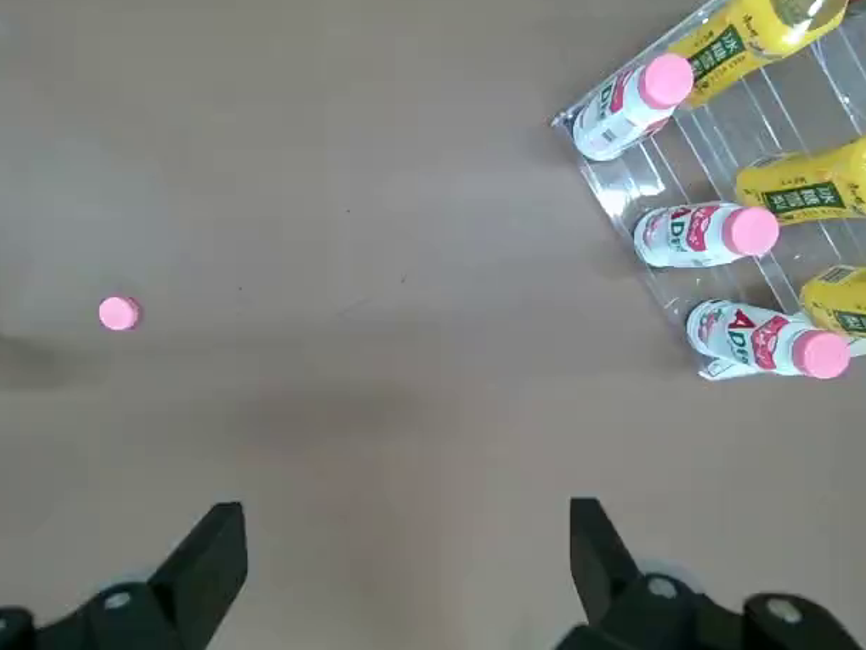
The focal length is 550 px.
Q1. Tell me how much farther the gripper must advance to line up with the pink cap at (666,81). [centimeters] Digits only.
A1. 30.1

Q2. What's the approach-axis offset to the bottle at (768,340) from the fingertips? [centimeters] Digits only.
A2. 33.6

Q3. Up or down, and how much, to bring the fingers in line with the pink cap at (666,81) in the wrist camera picture? [centimeters] Digits only. Positive means down.
A3. -20.2

Q4. is the pink cap at (666,81) on the gripper's right side
(Y/N)
A4. Y

